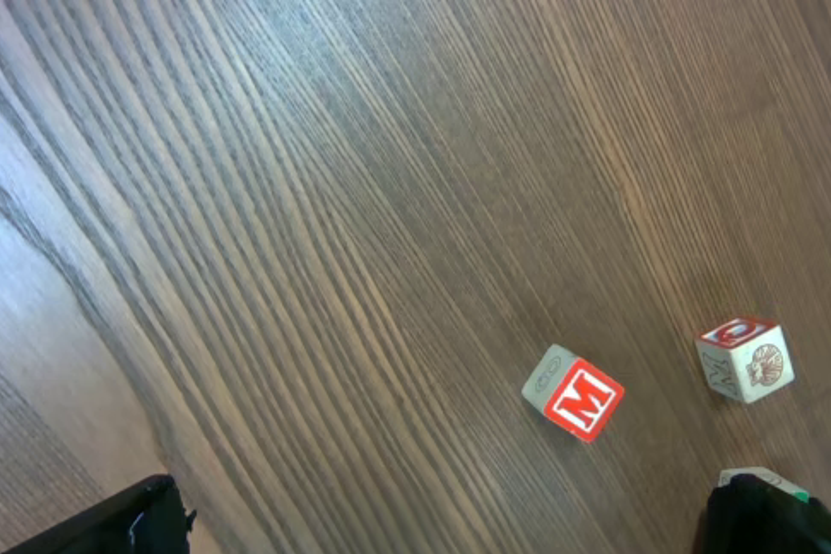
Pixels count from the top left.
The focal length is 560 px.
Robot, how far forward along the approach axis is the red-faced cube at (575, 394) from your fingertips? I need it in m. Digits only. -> 0.136
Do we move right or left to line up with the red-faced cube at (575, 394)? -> right
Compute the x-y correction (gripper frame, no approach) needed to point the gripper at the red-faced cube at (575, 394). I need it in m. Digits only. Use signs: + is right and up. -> [0.053, -0.072]
